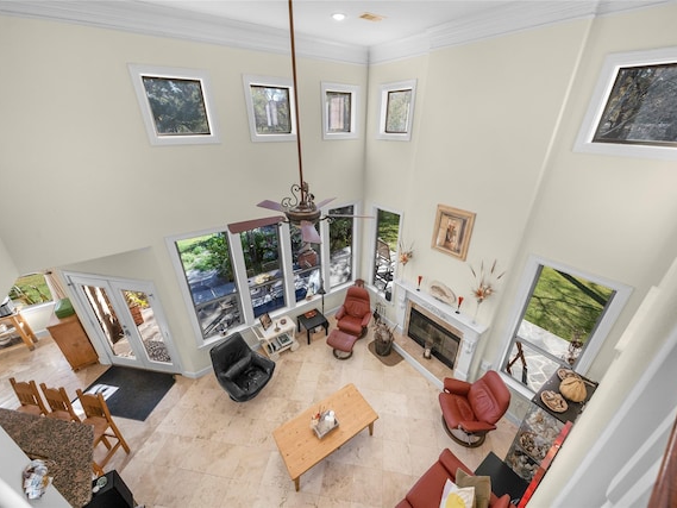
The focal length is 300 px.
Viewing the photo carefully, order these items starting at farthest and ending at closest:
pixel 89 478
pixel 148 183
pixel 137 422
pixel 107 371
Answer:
1. pixel 107 371
2. pixel 137 422
3. pixel 148 183
4. pixel 89 478

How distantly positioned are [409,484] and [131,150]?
585cm

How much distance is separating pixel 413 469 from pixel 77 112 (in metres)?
6.32

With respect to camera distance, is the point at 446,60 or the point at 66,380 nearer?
the point at 446,60

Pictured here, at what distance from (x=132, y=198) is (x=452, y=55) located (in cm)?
490

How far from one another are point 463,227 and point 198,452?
531cm

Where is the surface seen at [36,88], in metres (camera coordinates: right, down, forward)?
(-3.27, -1.79, 3.31)

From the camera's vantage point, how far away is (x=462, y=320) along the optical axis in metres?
4.94

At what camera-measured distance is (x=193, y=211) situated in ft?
15.4

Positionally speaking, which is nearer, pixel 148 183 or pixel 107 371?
pixel 148 183

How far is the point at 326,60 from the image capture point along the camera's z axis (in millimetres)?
5132

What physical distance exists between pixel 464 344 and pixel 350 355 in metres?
2.26

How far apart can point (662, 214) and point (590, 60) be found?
179 cm

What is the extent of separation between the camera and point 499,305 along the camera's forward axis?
455 cm

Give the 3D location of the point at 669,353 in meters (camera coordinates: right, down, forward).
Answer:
(0.95, 0.28, 0.84)

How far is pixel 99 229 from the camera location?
4.07 m

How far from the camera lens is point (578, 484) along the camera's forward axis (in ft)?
3.55

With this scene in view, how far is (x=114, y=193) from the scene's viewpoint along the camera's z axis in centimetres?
403

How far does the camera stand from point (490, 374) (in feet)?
14.8

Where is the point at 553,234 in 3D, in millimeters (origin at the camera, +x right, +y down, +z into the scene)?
(2753, -245, 3767)

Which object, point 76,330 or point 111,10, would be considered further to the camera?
point 76,330

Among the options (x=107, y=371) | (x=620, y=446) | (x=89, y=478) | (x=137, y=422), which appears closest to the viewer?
(x=620, y=446)

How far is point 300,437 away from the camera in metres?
4.26
